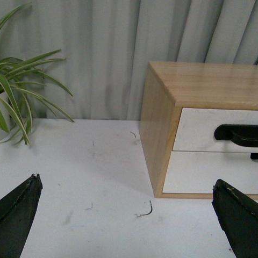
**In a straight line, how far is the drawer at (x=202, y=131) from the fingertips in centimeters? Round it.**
28

